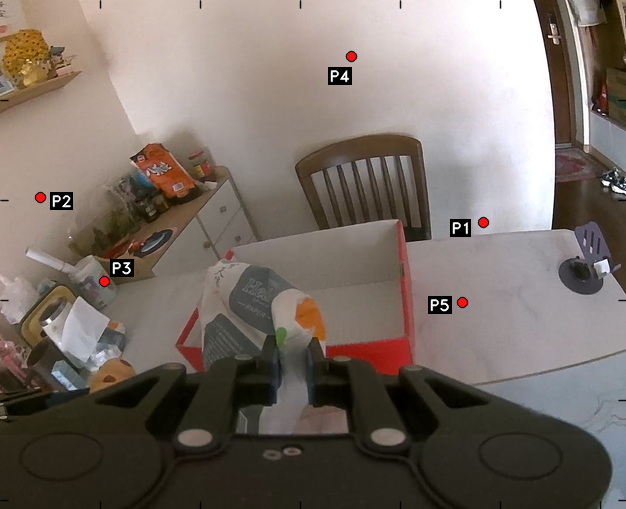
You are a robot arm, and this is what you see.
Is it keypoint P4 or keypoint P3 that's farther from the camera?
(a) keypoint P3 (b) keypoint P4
b
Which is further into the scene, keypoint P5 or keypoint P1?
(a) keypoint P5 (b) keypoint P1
b
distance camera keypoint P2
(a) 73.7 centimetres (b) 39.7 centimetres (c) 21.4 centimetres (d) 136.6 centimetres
a
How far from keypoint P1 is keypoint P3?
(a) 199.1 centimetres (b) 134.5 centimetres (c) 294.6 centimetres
b
